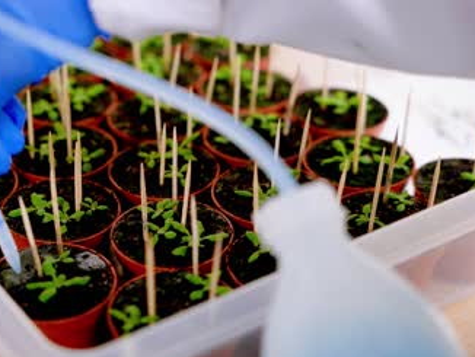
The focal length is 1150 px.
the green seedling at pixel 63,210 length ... 4.9 centimeters
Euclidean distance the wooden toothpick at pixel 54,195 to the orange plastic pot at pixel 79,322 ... 6.1 centimeters
